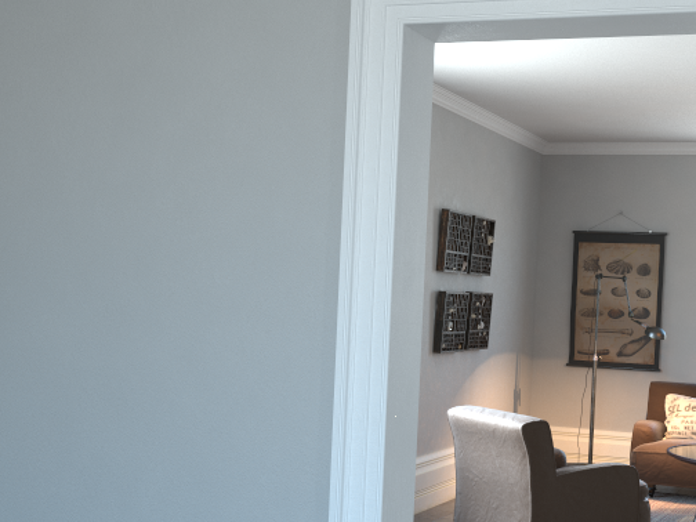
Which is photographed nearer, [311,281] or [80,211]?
[311,281]

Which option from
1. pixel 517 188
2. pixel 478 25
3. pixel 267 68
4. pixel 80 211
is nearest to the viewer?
pixel 478 25

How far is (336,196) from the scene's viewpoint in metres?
3.15

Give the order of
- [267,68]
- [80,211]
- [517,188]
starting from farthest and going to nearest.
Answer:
[517,188] → [80,211] → [267,68]

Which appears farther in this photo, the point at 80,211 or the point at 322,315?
the point at 80,211

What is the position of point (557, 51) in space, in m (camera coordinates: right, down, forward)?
(1.12, -1.12, 6.57)

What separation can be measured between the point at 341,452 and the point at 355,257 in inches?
19.3

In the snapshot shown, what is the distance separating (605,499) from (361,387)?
144 inches

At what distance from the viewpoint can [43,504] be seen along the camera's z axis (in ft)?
11.4

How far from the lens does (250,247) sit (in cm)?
325

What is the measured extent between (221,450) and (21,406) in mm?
659

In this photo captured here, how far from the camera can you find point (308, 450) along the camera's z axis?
10.3 feet

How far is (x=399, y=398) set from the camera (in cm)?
313

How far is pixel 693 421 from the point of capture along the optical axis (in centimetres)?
889

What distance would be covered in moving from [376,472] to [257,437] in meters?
0.35

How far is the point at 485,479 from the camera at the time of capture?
6551mm

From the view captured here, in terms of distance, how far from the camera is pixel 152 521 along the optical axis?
3.34m

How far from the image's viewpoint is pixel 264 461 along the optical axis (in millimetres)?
3204

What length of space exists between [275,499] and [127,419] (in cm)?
50

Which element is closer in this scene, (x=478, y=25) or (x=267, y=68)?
(x=478, y=25)

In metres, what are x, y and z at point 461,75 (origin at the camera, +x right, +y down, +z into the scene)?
(0.69, -1.12, 7.41)

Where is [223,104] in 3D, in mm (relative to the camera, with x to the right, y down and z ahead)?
(-329, -414, 3300)

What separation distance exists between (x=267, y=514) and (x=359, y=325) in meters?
0.57
